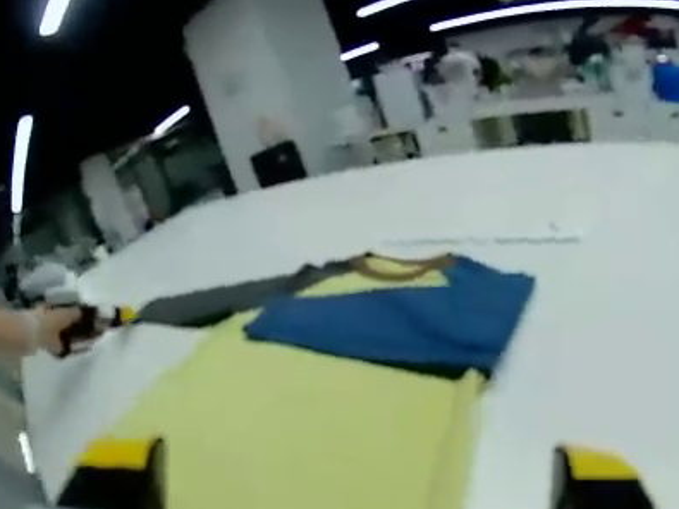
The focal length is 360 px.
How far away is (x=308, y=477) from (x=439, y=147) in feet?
7.898

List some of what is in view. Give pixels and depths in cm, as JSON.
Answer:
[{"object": "thin pale strip", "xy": [523, 239], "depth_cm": 43.2}, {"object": "yellow shirt", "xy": [301, 444], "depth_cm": 24.7}]

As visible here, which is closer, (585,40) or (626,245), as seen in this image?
(626,245)

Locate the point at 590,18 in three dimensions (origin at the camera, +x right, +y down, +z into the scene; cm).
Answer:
(383.7, -378.8, 369.2)

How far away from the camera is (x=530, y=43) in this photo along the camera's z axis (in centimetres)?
447.1

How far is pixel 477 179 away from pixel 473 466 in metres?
0.654

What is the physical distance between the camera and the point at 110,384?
0.420 meters

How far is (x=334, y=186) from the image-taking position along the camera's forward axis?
107.6cm

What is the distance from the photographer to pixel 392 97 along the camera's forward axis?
2433 millimetres

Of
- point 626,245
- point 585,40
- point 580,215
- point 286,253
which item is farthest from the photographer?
point 585,40

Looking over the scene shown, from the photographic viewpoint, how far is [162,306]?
621 millimetres

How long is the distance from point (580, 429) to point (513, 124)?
3360 mm

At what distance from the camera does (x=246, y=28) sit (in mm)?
2628

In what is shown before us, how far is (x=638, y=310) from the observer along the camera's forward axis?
0.236 m

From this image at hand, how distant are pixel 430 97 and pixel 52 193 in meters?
5.470

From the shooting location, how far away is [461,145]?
2.253 m

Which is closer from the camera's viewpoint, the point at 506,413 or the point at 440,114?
the point at 506,413

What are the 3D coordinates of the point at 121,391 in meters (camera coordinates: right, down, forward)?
(-0.295, 0.178, 0.395)
